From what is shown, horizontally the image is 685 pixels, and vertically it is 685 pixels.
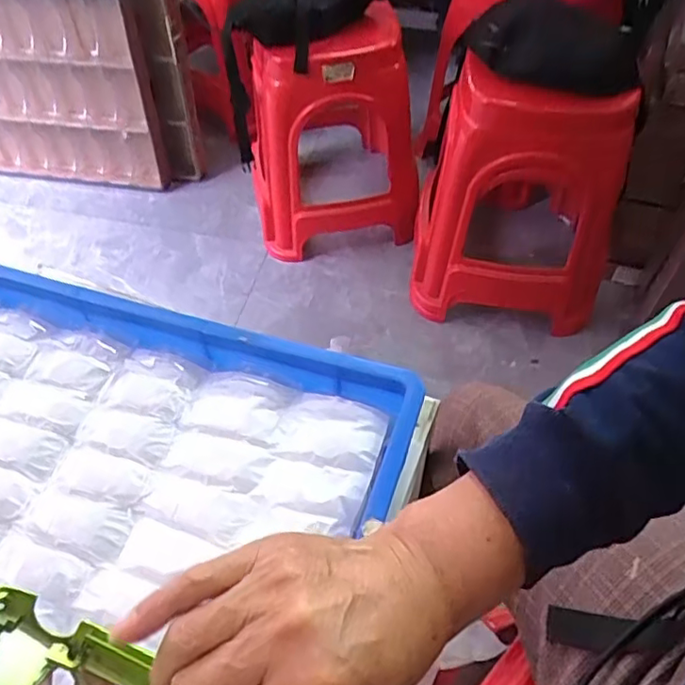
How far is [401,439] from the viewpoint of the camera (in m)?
0.467

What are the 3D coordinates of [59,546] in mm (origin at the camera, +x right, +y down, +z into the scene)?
(-217, 156, 454)

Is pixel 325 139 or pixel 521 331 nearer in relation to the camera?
pixel 521 331

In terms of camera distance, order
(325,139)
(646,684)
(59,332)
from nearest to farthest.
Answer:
(646,684)
(59,332)
(325,139)

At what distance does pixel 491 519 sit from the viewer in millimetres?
268

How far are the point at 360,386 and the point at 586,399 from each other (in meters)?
0.265

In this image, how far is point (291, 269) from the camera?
139.6cm

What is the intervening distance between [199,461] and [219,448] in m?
0.019

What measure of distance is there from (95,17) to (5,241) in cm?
60.2

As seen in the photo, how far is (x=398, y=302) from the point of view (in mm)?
1319

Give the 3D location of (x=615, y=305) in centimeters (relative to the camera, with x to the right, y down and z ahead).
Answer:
(55.1, -7.4, 120.6)

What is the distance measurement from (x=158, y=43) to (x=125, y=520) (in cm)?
128.7

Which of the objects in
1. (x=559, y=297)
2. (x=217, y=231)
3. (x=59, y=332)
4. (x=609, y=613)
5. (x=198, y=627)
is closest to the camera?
(x=198, y=627)

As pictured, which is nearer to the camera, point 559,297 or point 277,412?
point 277,412

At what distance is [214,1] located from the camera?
159.4cm

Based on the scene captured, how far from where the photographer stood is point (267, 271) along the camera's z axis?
4.603ft

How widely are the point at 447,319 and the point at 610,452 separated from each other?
3.276 feet

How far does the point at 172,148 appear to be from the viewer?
1559 mm

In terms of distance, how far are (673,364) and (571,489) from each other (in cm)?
7.6

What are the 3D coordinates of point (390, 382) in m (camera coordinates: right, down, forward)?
(0.041, 0.034, 0.510)

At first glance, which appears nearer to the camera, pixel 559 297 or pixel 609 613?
pixel 609 613

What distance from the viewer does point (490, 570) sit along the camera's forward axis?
0.264 metres

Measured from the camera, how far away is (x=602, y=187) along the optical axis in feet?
3.539
